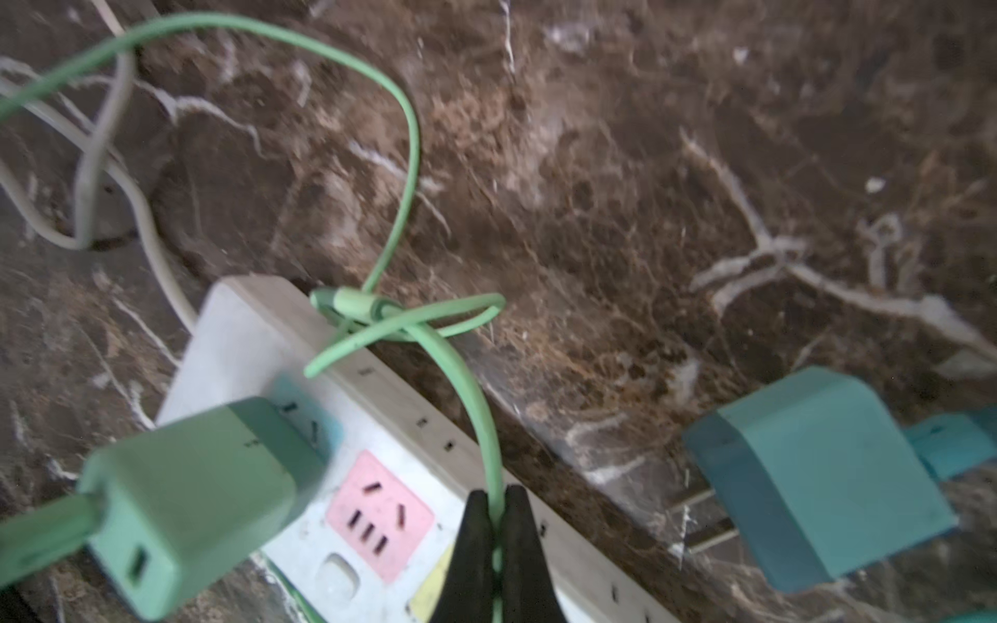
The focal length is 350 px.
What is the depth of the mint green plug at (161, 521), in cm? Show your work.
True size: about 4.3 cm
Edge pixels: (105, 446), (209, 585)
Size in the image = sqrt((209 - 105)^2 + (585 - 446)^2) = 174 px
Distance from the camera = focal length * true size / size in the image = 350 * 4.3 / 174 = 8.6 cm
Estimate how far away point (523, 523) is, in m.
0.078
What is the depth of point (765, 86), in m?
0.111
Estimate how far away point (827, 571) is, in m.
0.090
